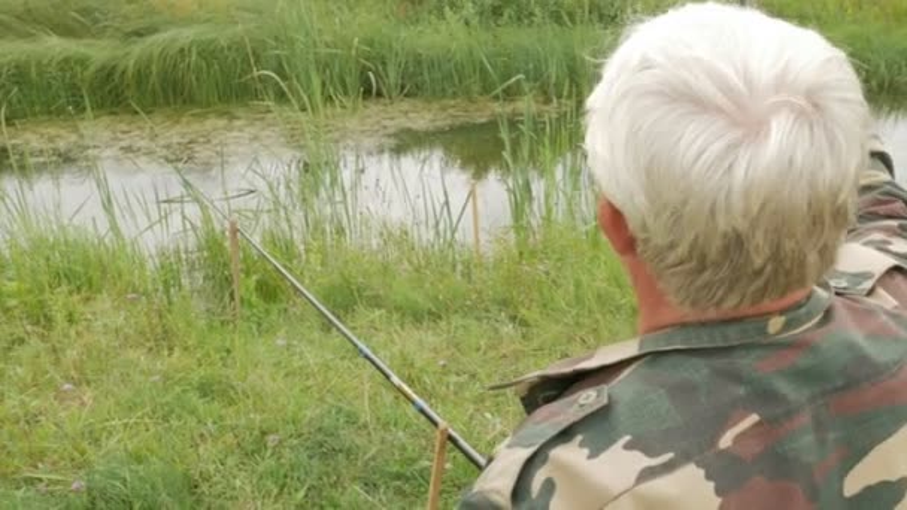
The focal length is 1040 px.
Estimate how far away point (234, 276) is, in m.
3.197
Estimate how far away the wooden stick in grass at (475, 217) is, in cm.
392.4
